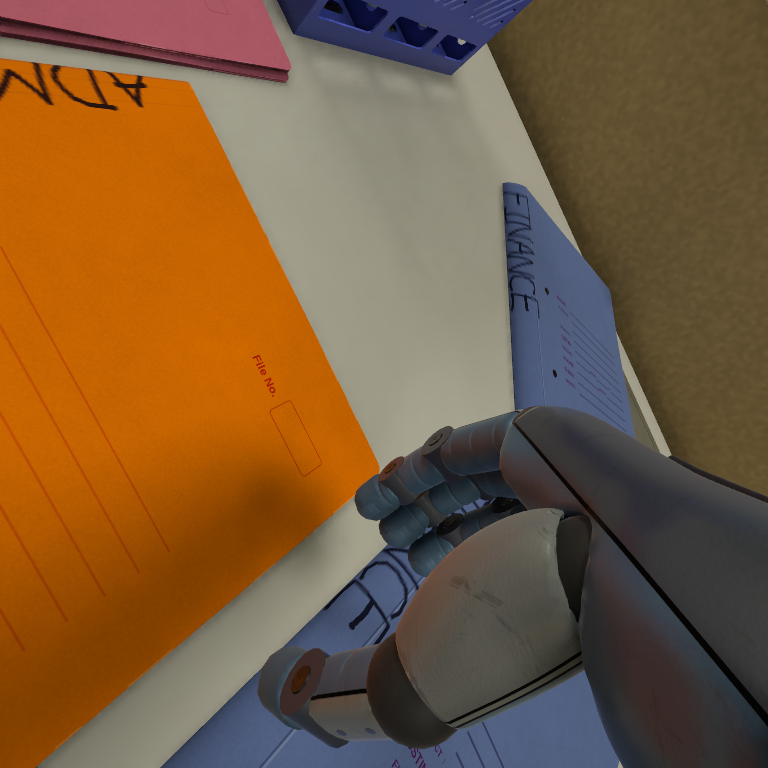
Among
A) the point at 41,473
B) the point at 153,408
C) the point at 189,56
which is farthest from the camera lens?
the point at 189,56

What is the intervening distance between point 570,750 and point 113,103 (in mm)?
406

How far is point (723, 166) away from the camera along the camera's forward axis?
50.0 centimetres

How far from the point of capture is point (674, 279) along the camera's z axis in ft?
1.835

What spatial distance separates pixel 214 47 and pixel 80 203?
129 millimetres

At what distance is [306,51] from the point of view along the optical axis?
31.1 centimetres

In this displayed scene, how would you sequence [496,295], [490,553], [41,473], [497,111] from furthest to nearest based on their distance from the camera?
[497,111] > [496,295] > [41,473] > [490,553]

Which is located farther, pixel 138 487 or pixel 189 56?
pixel 189 56

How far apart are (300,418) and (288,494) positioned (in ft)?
0.114

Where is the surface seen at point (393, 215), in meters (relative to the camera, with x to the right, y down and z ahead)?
(0.006, -0.114, 0.325)

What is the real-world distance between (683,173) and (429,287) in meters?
0.387

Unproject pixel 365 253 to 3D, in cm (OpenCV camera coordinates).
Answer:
(-1.1, -8.0, 29.2)

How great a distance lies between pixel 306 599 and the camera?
7.82 inches

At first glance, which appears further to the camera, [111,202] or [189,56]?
[189,56]

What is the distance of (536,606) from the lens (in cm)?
7.1

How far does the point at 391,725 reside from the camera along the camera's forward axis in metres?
0.081

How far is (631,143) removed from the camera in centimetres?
54.0

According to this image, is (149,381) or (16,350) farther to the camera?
(149,381)

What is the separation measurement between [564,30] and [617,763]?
689mm

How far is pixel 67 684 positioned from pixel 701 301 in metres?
0.641

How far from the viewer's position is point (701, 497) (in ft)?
0.215

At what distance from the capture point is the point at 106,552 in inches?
6.00

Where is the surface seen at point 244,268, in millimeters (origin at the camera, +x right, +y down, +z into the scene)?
(-64, -53, 219)
